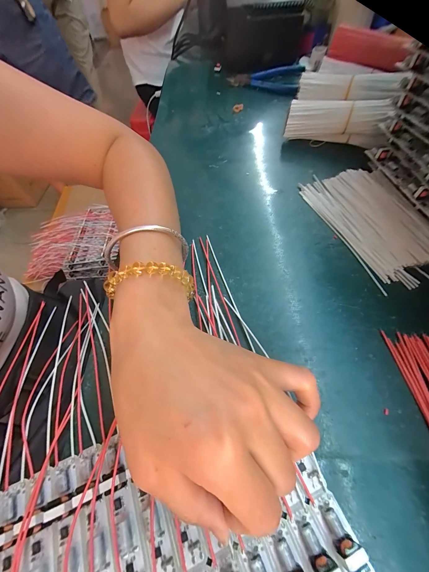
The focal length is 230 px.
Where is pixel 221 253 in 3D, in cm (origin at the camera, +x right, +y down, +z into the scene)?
(0.7, -3.2, 23.2)

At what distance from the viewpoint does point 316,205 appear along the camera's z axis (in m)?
0.258

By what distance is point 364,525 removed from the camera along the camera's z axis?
0.125 m

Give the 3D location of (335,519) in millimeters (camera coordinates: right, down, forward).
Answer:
(64, 123, 121)

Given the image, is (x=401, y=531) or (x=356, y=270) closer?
(x=401, y=531)

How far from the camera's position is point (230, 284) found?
0.211 metres

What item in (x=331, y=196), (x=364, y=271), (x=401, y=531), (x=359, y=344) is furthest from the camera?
(x=331, y=196)

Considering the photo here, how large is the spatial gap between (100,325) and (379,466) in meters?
0.216

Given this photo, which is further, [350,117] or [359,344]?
[350,117]

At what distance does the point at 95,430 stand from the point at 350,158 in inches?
14.79

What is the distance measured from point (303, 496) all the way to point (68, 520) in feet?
0.443

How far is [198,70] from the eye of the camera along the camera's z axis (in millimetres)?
631

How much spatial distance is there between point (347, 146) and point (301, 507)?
1.224 ft

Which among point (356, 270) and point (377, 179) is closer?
point (356, 270)

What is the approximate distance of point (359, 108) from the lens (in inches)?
10.23

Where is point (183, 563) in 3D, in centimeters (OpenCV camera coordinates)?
(-1.6, 14.5, 12.0)

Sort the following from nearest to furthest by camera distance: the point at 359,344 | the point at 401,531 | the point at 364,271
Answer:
the point at 401,531 → the point at 359,344 → the point at 364,271

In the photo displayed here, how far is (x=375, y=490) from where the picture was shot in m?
0.132

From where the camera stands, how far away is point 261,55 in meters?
0.432

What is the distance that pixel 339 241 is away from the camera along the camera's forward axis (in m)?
0.229

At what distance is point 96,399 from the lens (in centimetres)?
16.5

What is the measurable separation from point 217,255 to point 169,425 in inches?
6.53

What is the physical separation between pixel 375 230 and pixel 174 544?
0.284 metres
